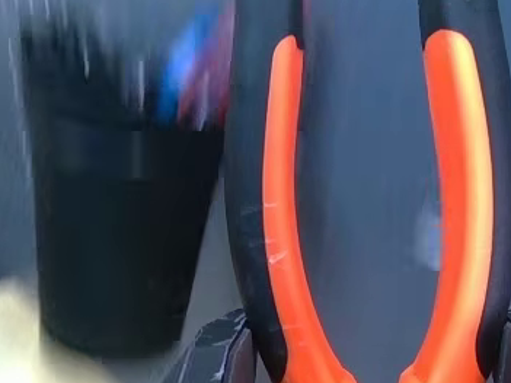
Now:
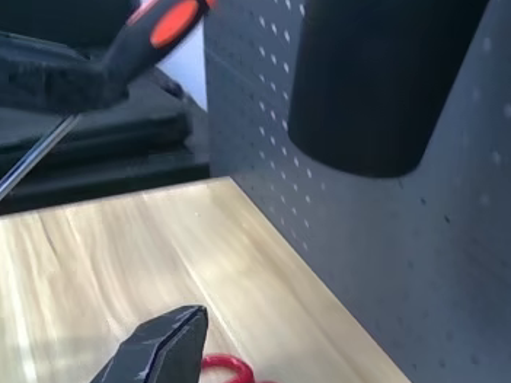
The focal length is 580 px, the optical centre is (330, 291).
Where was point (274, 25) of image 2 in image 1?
hidden
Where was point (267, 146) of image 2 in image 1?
hidden
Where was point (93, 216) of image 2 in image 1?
out of view
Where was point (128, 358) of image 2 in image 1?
on the gripper
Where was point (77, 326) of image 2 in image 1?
out of view
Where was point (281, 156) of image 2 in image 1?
hidden
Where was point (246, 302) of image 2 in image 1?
out of view
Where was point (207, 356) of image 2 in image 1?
out of view
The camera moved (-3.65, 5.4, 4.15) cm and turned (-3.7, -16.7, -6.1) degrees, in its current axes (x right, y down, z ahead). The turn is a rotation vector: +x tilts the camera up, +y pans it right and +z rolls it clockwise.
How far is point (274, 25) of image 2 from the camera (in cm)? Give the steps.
Same point in image 1: hidden, so can't triangulate
Depth by eye ≈ 47.5 cm
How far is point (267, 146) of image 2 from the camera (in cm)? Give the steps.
Same point in image 1: hidden, so can't triangulate
Depth by eye ≈ 54.3 cm
